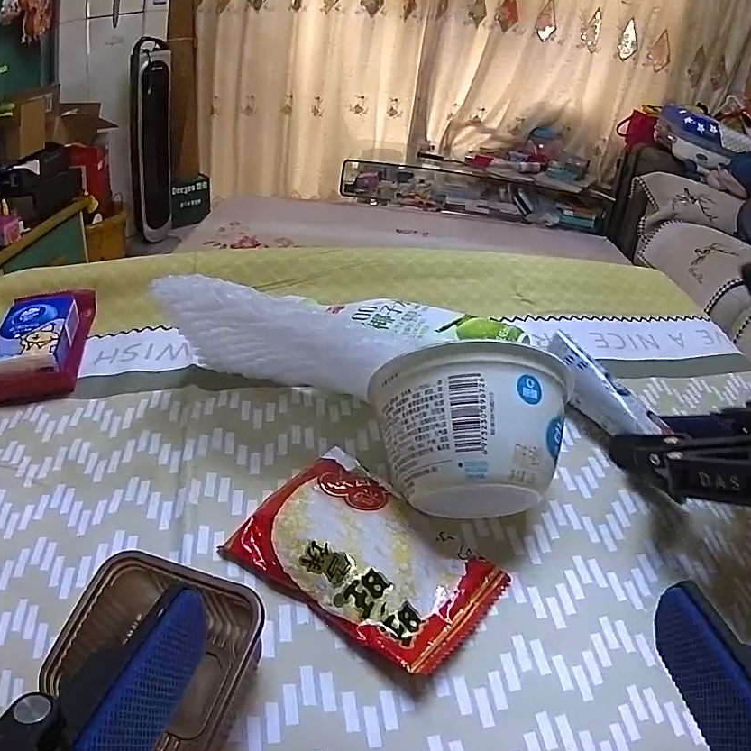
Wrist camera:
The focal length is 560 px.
Tap the white yogurt cup on its left side, camera view. Does the white yogurt cup end up closer or farther, relative to the red crinkled snack wrapper?
farther
If a robot mixed up left and right and fetched what it thought was the left one of the white yogurt cup and the red crinkled snack wrapper in this image, which would it bring, the white yogurt cup or the red crinkled snack wrapper?
the white yogurt cup
